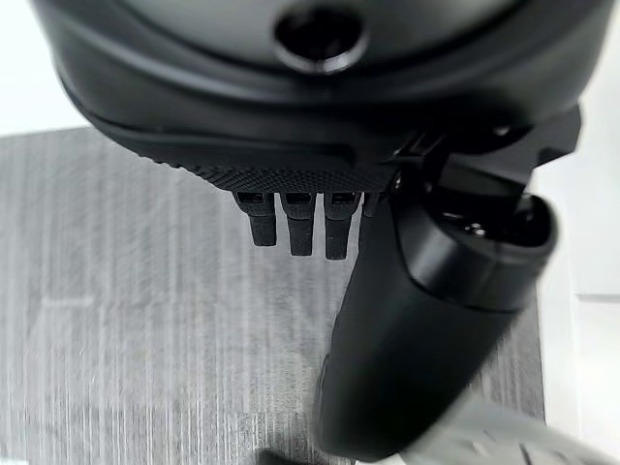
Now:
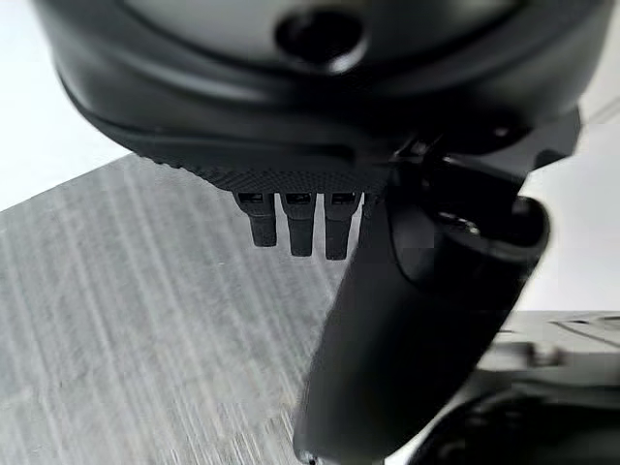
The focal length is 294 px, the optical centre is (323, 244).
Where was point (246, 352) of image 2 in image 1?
[294, 344]
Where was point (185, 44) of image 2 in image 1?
on the gripper
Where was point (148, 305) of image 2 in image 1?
[220, 264]
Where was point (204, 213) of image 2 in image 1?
hidden
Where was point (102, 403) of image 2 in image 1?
[150, 336]
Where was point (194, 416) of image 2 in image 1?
[228, 381]
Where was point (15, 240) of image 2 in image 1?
[118, 156]
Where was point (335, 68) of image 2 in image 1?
moved
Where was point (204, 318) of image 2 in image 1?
[267, 297]
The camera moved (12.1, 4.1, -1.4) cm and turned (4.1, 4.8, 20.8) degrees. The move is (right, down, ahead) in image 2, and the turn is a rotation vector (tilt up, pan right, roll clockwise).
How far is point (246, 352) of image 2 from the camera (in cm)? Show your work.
Match in image 1: (294, 344)
Lens distortion: small
Without the rotation = (294, 344) rotated by (-4.1, -4.8, -20.8) degrees = (311, 377)
Parallax in x = 311 - 246 = 65 px
Pixels from centre = 311 - 323 = -12 px
Depth = (focal length * move right - pixels from centre * move ahead) / parallax = (294 * 12.1 - (-12) * (-1.4)) / 65 = (3557.4 - 16.8) / 65 = 3540.6 / 65 = 54.5 cm
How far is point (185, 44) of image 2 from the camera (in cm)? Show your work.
Match in image 1: it moves with the camera, so can't triangulate
Depth ≈ 4.4 cm
